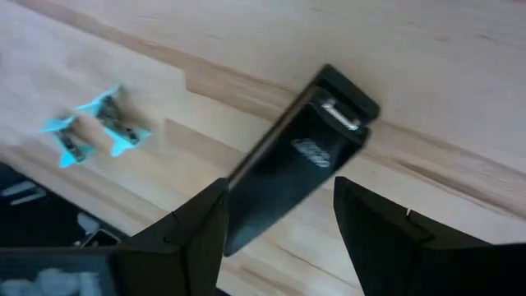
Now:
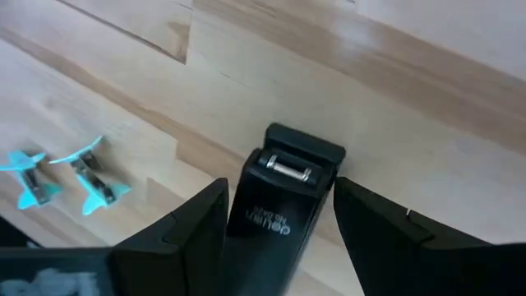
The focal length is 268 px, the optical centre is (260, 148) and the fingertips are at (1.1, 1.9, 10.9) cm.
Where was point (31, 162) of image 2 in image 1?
[64, 123]
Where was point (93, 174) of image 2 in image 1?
[117, 121]
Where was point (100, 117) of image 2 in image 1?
[115, 65]
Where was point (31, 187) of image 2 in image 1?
[69, 149]
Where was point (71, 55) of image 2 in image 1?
[80, 6]
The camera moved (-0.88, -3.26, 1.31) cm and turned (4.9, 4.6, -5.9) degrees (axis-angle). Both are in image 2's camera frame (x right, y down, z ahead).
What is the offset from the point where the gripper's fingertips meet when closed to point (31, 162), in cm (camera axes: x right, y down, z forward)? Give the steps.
In image 1: (64, 123)
Lens distortion: small
Corrected for the turn = (64, 123) rotated by (-4.9, -4.6, 5.9) degrees = (33, 123)
Disparity in y = 123 − 162 = -39 px
Pixels from centre = 123 − 148 = -25 px
Depth = (focal length × move down − pixels from centre × move ahead) ÷ disparity = (268 × (-3.26) − (-25) × 1.31) ÷ (-39) = (-873.68 − (-32.75)) ÷ (-39) = -840.93 ÷ (-39) = 21.6 cm
Right of the camera ≈ -18.7 cm
Down from the camera ≈ 1.2 cm
Offset = (right, down, depth) − fingertips = (-18.7, 1.2, 21.6) − (1.1, 1.9, 10.9) = (-19.8, -0.7, 10.7) cm
Would closing now pinch that exact spot? no
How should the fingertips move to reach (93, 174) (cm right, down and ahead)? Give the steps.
In image 1: (117, 121)
Lens distortion: small
Corrected for the turn = (117, 121) rotated by (-4.9, -4.6, 5.9) degrees = (92, 127)
Disparity in y = 127 − 174 = -47 px
Pixels from centre = 127 − 148 = -21 px
Depth = (focal length × move down − pixels from centre × move ahead) ÷ disparity = (268 × (-3.26) − (-21) × 1.31) ÷ (-47) = (-873.68 − (-27.51)) ÷ (-47) = -846.17 ÷ (-47) = 18.0 cm
Right of the camera ≈ -11.4 cm
Down from the camera ≈ 1.8 cm
Offset = (right, down, depth) − fingertips = (-11.4, 1.8, 18.0) − (1.1, 1.9, 10.9) = (-12.5, -0.1, 7.1) cm
Would closing now pinch that exact spot? no
